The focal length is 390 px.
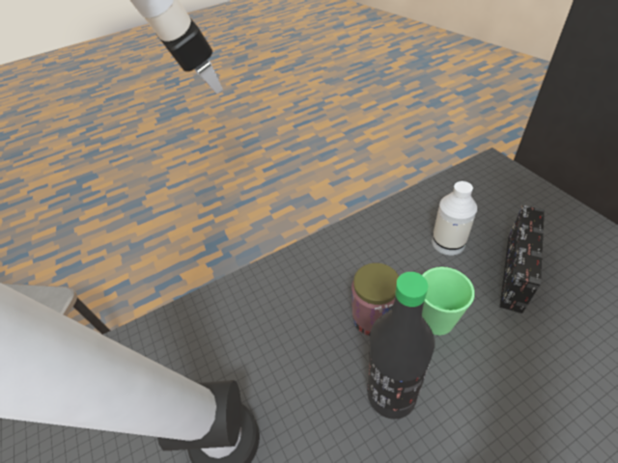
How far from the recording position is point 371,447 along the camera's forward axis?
0.554 m

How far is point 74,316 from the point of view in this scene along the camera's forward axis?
167.0 cm

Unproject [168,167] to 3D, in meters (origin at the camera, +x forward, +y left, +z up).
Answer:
(2.329, 0.848, 0.387)

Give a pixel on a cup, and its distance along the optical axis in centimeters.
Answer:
(446, 296), 66.6 centimeters

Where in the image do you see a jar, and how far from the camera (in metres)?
[373, 294], 0.586 metres

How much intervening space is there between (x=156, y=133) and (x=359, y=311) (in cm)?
239.4

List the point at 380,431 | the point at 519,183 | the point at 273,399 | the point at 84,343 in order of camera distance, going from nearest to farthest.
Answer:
the point at 84,343 < the point at 380,431 < the point at 273,399 < the point at 519,183

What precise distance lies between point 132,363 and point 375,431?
0.415 meters

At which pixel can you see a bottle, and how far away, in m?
[400, 350], 0.428 m

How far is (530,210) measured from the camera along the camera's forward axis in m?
0.704

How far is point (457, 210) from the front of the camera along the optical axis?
0.687 meters

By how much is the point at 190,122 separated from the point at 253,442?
2.457m

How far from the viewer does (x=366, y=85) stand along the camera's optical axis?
2.766m

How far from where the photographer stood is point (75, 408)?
0.230 m

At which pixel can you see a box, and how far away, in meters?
[523,259], 0.634 meters

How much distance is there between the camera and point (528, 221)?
27.07 inches

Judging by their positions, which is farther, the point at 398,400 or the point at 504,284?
the point at 504,284

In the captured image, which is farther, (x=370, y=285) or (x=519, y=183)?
(x=519, y=183)

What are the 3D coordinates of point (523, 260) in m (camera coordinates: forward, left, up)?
(0.633, -0.352, -0.048)

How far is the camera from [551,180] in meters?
1.018

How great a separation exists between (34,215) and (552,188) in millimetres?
2436
